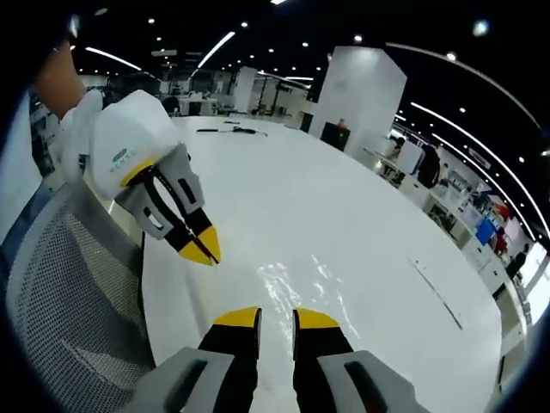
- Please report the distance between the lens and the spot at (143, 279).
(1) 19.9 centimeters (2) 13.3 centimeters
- 1
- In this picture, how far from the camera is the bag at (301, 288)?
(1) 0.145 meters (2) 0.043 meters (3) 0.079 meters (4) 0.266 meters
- 4
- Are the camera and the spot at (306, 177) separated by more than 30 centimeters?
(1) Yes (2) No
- 1
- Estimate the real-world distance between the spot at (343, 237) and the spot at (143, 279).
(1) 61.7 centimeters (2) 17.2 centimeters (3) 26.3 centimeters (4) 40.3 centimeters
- 4
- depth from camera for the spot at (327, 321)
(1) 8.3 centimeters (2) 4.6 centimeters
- 1
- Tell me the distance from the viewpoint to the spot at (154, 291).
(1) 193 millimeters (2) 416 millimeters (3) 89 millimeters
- 1
